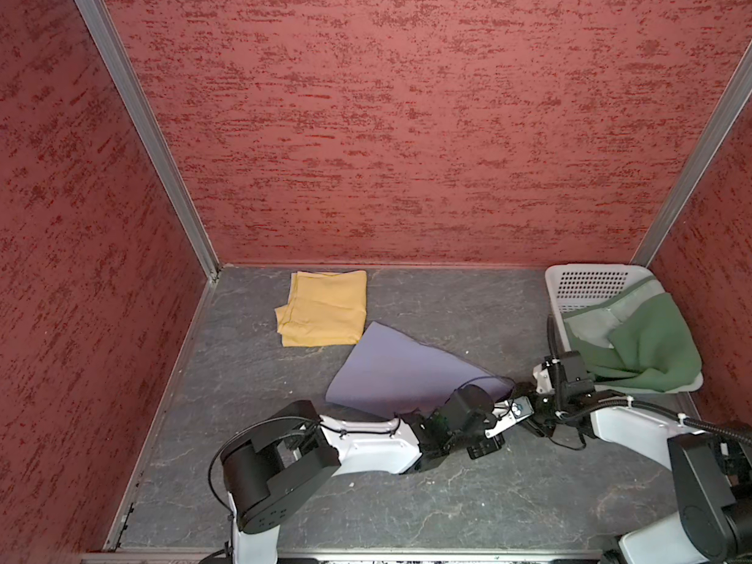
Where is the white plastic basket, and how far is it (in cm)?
(569, 287), 114.4 cm
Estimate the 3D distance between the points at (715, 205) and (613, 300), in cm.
30.5
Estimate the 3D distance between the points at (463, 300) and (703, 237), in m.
0.575
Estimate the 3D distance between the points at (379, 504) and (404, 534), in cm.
7.0
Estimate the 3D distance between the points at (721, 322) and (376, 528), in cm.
83.5
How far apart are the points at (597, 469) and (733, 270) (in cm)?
50.3
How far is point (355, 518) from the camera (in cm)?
82.2
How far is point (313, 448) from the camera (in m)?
0.478
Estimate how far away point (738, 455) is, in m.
0.507
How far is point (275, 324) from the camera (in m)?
1.095
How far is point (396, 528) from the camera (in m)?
0.815
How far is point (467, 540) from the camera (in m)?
0.802
